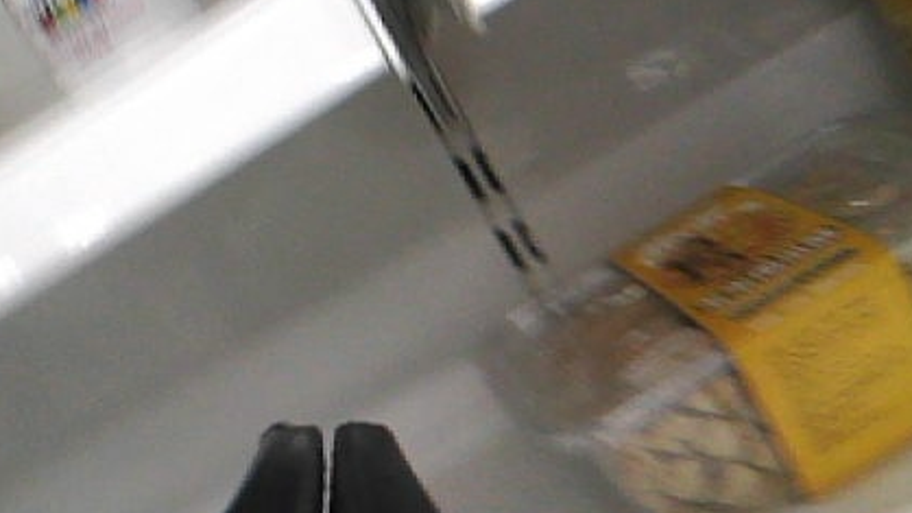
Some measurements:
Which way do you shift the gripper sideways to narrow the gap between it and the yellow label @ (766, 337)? Right.
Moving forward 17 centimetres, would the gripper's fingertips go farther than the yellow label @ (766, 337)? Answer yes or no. No.
